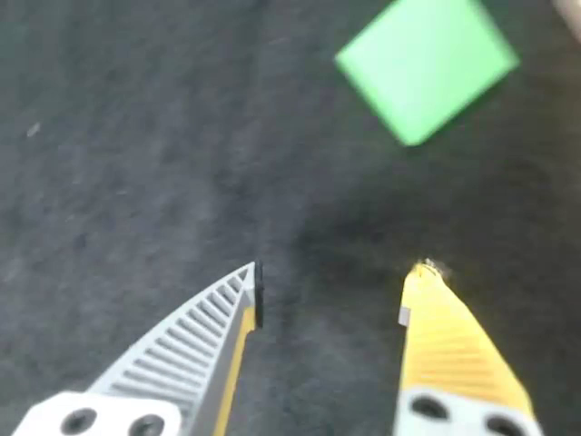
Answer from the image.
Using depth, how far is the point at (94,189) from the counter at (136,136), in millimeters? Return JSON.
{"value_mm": 23}

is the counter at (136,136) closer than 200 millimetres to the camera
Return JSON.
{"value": true}

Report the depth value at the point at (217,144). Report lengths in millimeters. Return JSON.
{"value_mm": 133}

